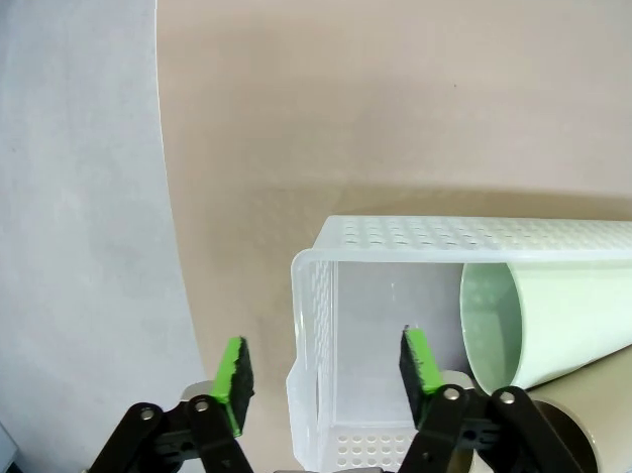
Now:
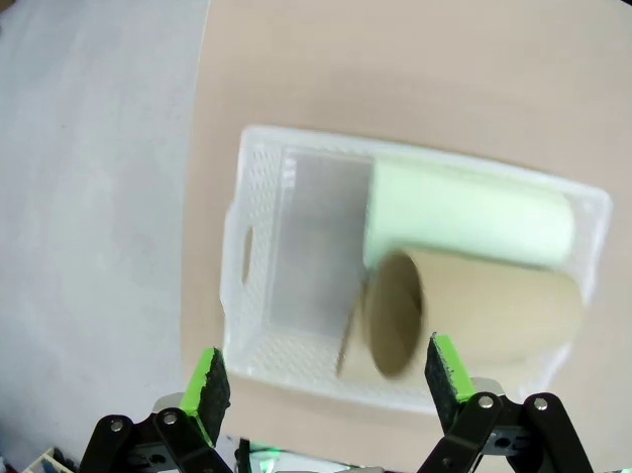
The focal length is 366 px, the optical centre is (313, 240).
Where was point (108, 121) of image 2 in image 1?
[60, 133]
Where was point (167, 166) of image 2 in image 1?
[133, 170]
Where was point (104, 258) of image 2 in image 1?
[89, 279]
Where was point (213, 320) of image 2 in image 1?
[265, 425]
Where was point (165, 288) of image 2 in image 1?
[160, 298]
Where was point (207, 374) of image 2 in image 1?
on the gripper
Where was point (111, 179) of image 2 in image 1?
[77, 194]
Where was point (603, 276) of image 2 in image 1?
out of view
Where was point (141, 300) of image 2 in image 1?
[138, 313]
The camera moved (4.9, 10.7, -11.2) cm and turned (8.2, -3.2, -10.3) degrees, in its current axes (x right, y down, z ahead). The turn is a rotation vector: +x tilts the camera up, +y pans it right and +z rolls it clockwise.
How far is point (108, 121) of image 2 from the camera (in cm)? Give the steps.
Match in image 1: (60, 133)
Lens distortion: too large to triangulate
Estimated depth ≈ 132.0 cm
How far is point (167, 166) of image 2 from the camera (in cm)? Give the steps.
Match in image 1: (133, 170)
Lens distortion: too large to triangulate
Estimated depth ≈ 131.1 cm
